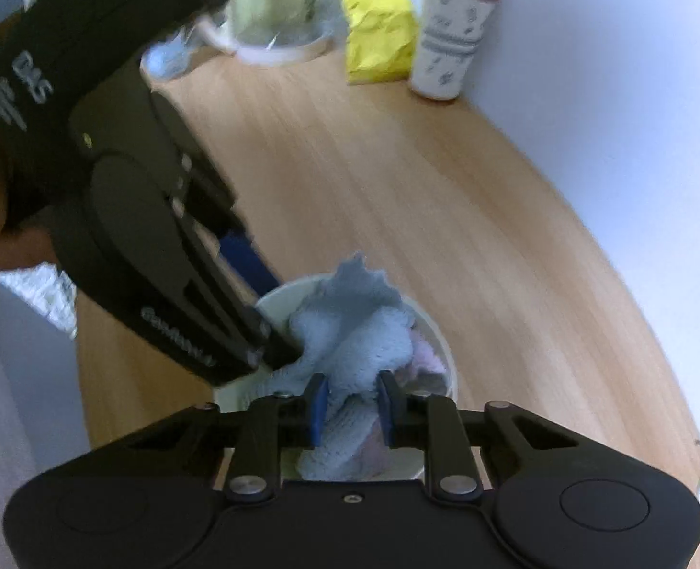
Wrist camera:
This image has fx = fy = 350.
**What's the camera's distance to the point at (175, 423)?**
About 0.075 meters.

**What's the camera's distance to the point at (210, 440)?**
About 0.075 meters.

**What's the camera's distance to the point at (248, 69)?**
About 0.481 meters.

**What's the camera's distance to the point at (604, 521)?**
About 0.036 meters.

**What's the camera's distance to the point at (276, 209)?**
About 0.345 meters.

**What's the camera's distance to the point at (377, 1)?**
About 0.378 meters.

